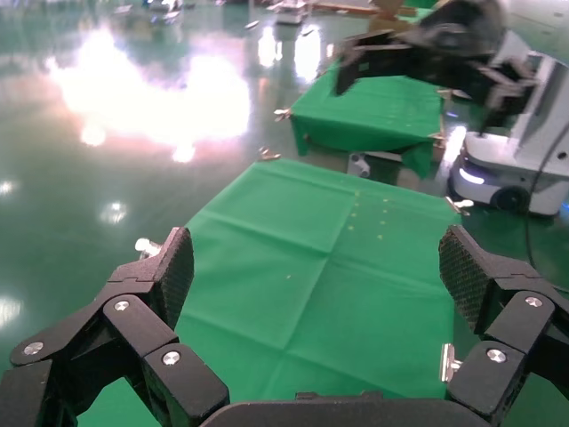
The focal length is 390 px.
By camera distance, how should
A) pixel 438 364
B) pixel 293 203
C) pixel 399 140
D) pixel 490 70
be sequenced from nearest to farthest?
1. pixel 490 70
2. pixel 438 364
3. pixel 293 203
4. pixel 399 140

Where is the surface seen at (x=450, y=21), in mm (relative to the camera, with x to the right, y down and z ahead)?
(148, -171, 342)

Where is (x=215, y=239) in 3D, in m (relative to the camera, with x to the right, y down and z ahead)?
(-0.150, 0.057, 0.846)

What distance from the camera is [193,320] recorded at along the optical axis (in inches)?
26.24

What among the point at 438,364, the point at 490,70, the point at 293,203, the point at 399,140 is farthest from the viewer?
the point at 399,140

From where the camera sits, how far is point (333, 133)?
161.3 cm

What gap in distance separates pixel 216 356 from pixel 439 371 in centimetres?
37.3

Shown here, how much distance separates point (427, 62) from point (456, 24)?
46 millimetres

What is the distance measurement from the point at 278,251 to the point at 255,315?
0.599ft

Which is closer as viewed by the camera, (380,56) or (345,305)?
(380,56)

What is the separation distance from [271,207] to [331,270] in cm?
24.0

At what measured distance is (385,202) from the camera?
1.055 metres

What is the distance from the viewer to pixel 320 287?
0.768 m

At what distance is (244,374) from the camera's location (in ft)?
1.959

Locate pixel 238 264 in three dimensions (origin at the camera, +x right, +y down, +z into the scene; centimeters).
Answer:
(-9.3, 10.5, 79.2)

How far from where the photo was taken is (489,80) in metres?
0.290

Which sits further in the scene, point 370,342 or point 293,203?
point 293,203

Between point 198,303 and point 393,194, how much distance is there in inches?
25.55

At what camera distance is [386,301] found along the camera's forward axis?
761 mm

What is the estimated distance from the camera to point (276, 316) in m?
0.698

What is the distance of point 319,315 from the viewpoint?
0.713m

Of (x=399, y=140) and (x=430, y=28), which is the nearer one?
(x=430, y=28)

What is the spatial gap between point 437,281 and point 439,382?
0.243m
